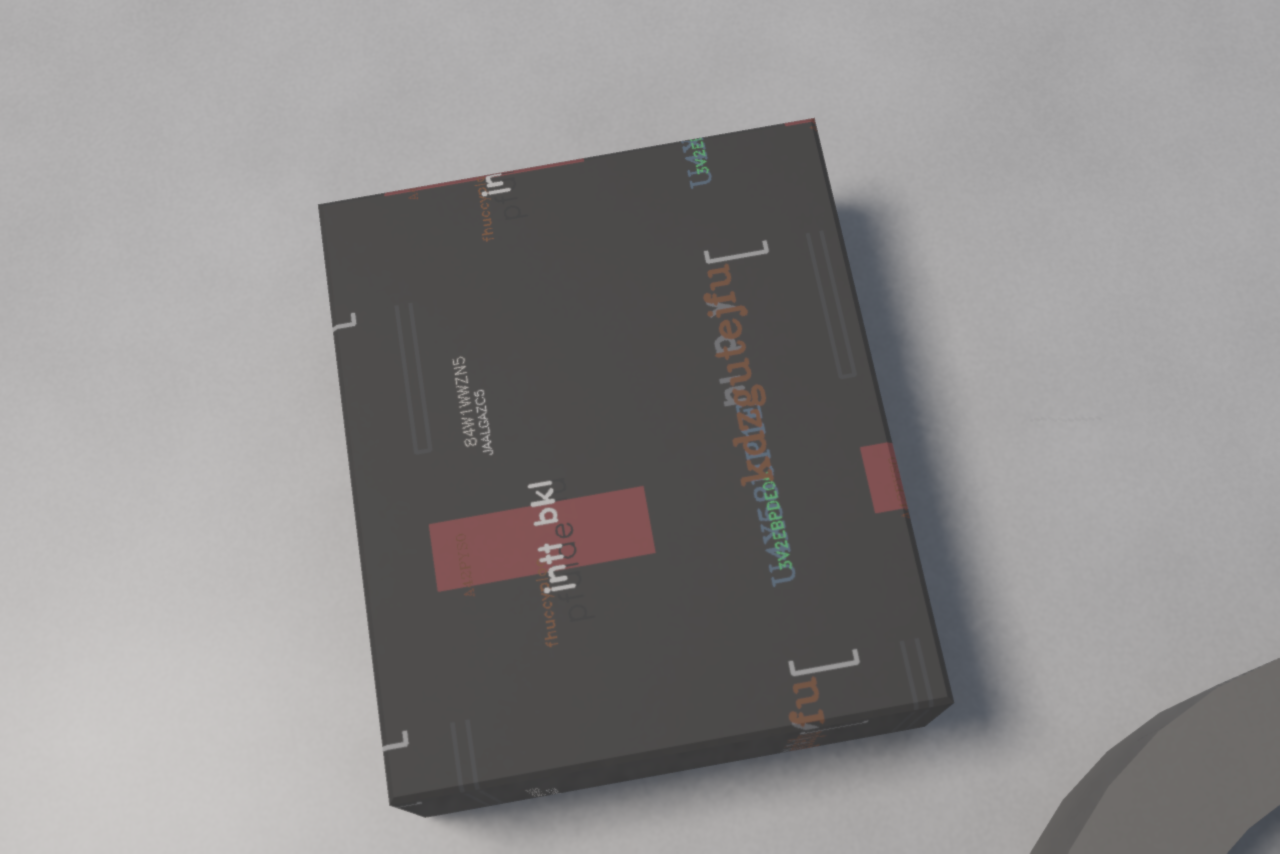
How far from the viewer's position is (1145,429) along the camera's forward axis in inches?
8.59

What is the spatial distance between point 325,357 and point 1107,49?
0.432 ft

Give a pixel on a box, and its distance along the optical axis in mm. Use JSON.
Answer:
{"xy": [621, 472], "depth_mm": 191}

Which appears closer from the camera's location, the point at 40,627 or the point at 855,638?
the point at 855,638

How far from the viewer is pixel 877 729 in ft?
0.65

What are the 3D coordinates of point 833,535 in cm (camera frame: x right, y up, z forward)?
(2.4, -1.4, 18.8)

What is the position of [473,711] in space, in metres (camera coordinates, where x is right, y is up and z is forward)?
(-0.020, -0.035, 0.183)

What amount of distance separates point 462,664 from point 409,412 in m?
0.03

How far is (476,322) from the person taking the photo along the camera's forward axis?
0.651 ft

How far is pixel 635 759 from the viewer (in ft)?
0.59

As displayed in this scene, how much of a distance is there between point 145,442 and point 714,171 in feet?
0.31

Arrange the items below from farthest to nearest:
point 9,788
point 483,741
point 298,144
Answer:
point 298,144, point 9,788, point 483,741

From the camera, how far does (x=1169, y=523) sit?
21.4 centimetres

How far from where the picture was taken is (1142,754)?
7.11 inches

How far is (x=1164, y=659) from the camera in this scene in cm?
20.8

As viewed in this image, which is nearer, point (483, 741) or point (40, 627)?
point (483, 741)

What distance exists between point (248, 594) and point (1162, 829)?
126 mm

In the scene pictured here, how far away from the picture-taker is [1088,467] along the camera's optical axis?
0.711 feet
